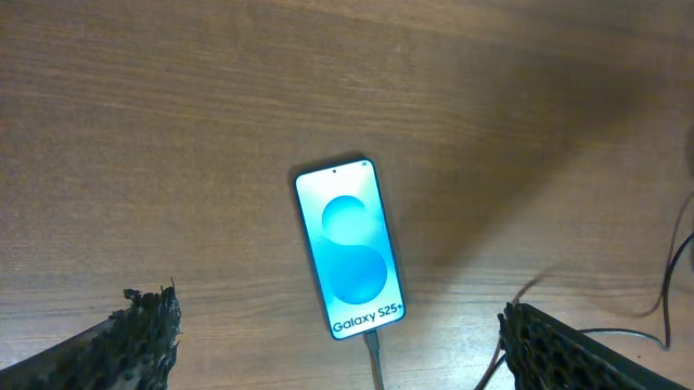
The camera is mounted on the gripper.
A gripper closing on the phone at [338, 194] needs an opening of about 7 cm.
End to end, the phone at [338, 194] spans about 16 cm.
